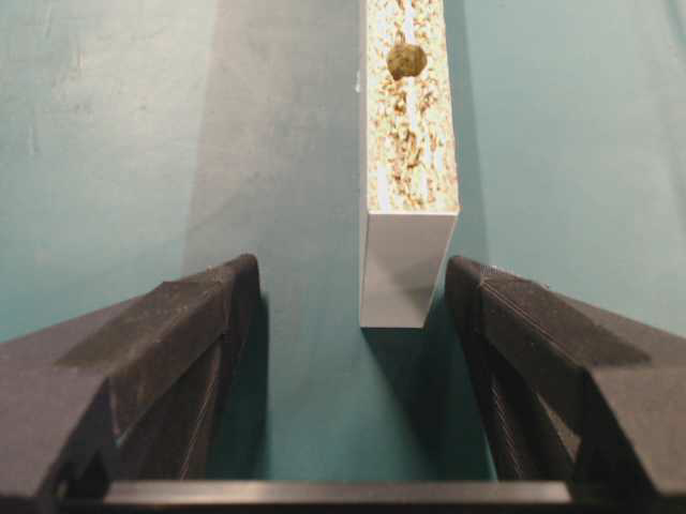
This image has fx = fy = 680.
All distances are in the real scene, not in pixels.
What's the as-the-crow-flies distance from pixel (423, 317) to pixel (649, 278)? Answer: 5.0 centimetres
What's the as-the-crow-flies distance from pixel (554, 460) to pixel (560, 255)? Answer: 5.6 centimetres
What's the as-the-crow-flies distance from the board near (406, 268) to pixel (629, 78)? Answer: 8.7 centimetres
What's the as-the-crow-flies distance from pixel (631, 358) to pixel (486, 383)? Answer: 5.0 centimetres
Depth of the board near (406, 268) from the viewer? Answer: 13.3 centimetres
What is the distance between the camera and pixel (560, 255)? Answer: 15.1 centimetres
